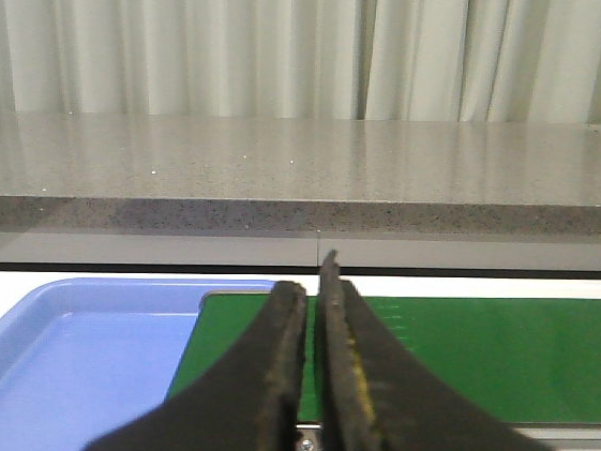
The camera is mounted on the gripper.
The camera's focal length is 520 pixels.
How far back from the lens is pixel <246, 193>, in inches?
25.1 inches, roughly.

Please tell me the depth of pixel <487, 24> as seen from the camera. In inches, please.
43.0 inches.

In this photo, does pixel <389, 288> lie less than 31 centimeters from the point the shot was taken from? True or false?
False

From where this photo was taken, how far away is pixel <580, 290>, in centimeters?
Estimated at 60.4 centimeters.

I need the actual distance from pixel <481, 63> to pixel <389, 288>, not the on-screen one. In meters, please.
About 0.727 meters.

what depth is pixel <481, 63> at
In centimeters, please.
The camera is 112.5 centimeters from pixel <481, 63>.

